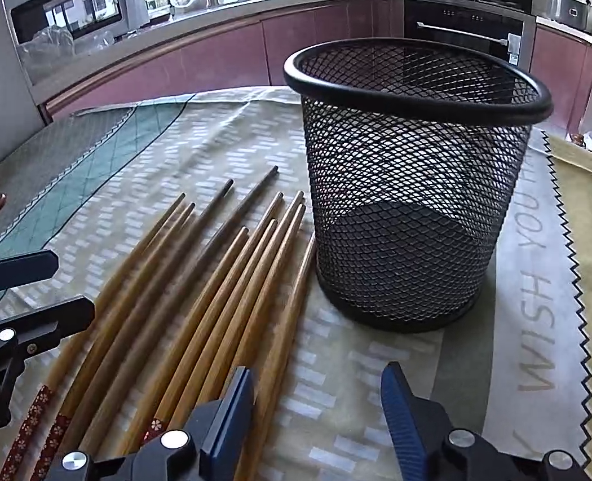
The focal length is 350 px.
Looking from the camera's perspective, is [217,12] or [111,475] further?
[217,12]

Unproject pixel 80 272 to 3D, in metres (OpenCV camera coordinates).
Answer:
(-0.137, 0.015, 0.188)

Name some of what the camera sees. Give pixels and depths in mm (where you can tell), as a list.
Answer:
- chopsticks [223,305]: 153 mm
- upright mesh cup [412,193]

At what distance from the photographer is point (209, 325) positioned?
14.3 cm

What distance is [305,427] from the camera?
0.362 feet

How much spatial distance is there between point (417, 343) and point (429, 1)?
2298 millimetres

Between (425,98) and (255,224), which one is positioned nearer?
(425,98)

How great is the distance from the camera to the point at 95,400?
0.123m

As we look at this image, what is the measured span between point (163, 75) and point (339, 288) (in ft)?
2.626

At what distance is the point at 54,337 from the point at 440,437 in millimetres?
149

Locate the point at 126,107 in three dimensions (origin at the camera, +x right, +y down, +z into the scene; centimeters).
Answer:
(-21.6, -17.6, 38.2)

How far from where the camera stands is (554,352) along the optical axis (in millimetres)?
114

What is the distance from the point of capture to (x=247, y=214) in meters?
0.203

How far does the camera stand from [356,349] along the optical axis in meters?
0.132

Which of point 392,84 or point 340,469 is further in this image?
point 392,84

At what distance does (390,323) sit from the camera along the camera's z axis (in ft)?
0.440

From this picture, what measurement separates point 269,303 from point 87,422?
10.1cm

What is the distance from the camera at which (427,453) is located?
6.4 cm
